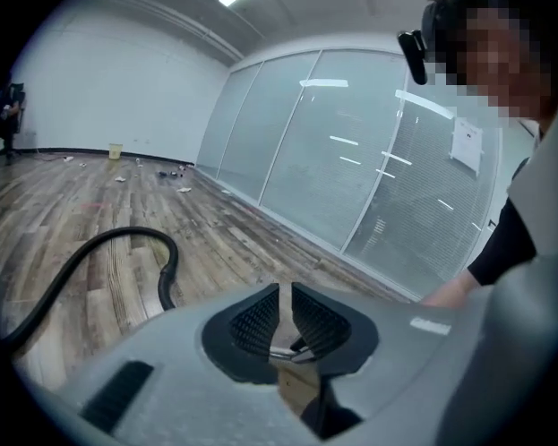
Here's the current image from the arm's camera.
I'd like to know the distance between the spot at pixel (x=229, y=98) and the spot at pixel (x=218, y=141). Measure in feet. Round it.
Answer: It comes to 3ft.
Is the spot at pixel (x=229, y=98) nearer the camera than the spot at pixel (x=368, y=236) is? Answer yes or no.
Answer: No
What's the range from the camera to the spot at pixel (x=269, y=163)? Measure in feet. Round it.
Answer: That's 5ft.
